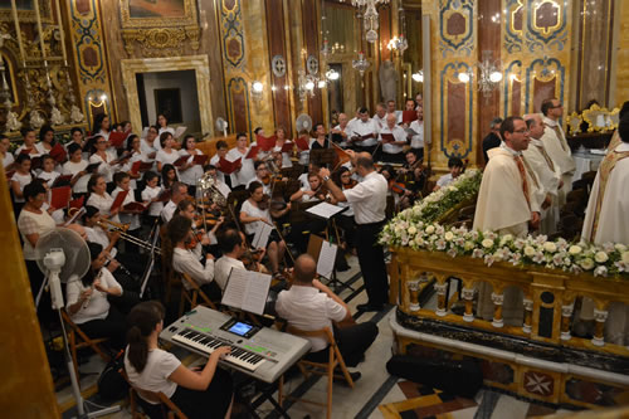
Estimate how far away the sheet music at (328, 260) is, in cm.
549.6
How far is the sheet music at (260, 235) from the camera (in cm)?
610.9
